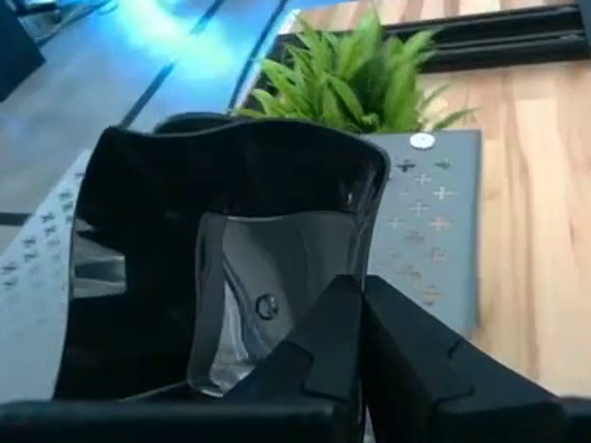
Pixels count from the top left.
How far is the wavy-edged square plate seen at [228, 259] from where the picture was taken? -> Roughly 13.7 cm
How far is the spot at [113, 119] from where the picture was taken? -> Roughly 248.8 cm
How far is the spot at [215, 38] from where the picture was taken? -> Roughly 284.6 cm
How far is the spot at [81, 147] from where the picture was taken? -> Roughly 237.9 cm
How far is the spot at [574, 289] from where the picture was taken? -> Roughly 29.7 cm
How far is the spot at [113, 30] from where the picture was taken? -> Roughly 339.9 cm
